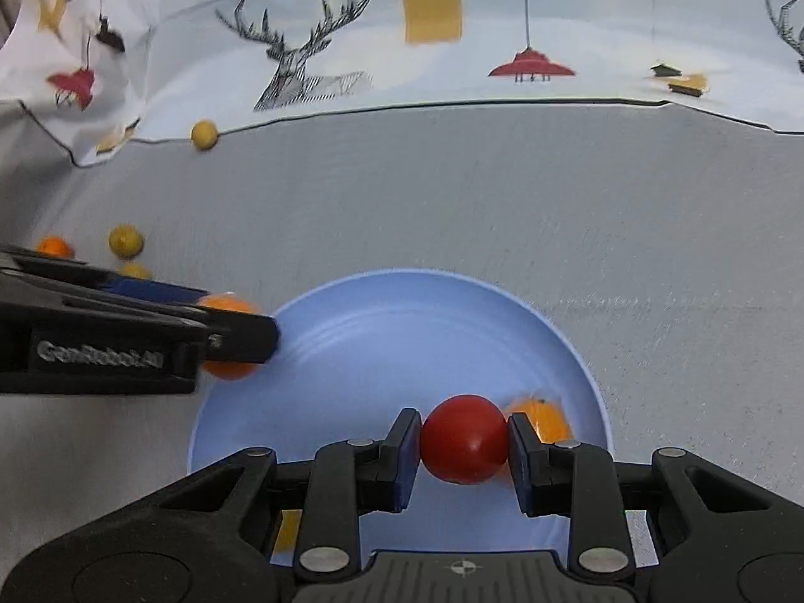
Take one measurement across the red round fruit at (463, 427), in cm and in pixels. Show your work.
Actual span ≈ 2.6 cm
Endpoints: (463, 395), (463, 484)
Span in the image = 484 - 395 = 89 px
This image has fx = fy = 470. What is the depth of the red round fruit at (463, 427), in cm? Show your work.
Distance = focal length · actual span / span in the image = 470 · 2.6 / 89 = 13.7 cm
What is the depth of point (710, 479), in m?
0.078
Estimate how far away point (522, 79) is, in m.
0.393
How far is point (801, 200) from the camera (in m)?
0.295
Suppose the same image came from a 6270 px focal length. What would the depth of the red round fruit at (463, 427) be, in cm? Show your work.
Distance = focal length · actual span / span in the image = 6270 · 2.6 / 89 = 183.2 cm
